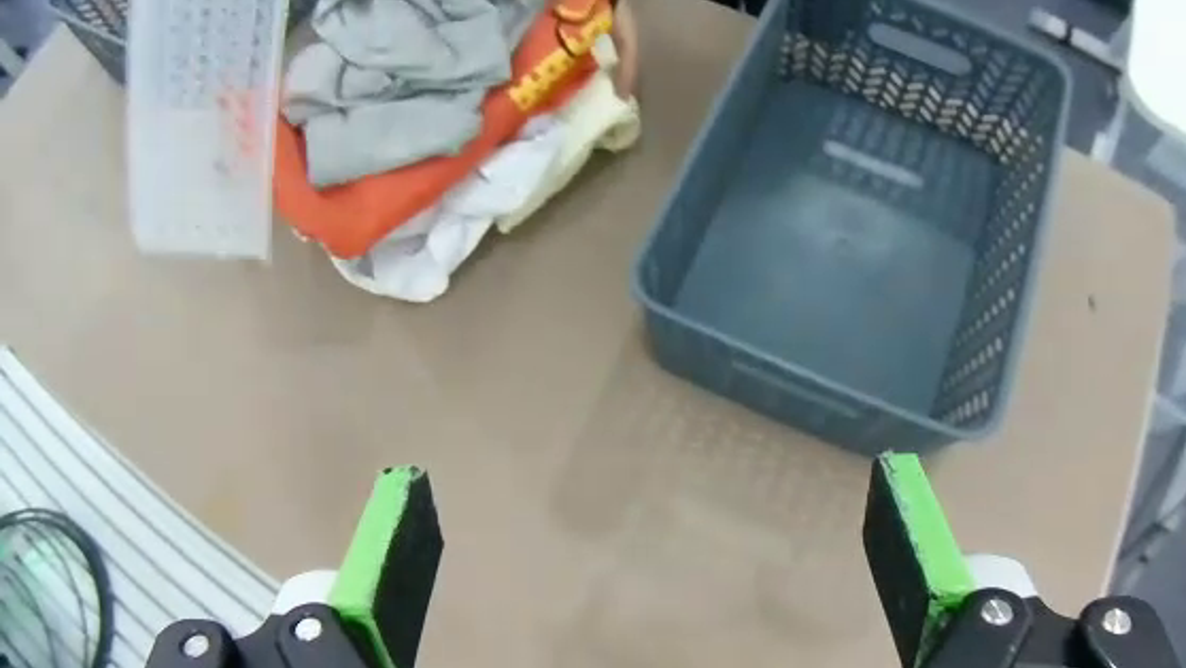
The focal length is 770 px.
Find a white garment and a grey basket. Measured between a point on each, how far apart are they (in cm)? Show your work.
White garment: pixel (409, 269), depth ≈ 52.9 cm
Grey basket: pixel (838, 260), depth ≈ 56.8 cm
Gap in the image plane ≈ 31.1 cm
Depth gap = 56.8 - 52.9 = 3.9 cm
Total distance = sqrt(gap in the image plane^2 + depth gap^2) = sqrt(31.1^2 + 3.9^2) = 31.3 cm
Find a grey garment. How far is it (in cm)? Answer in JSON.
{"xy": [413, 26], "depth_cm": 48.3}
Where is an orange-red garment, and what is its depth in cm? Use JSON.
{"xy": [356, 215], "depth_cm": 47.2}
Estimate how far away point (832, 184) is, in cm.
59.5
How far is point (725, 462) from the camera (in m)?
0.51
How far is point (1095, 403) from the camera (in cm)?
52.8
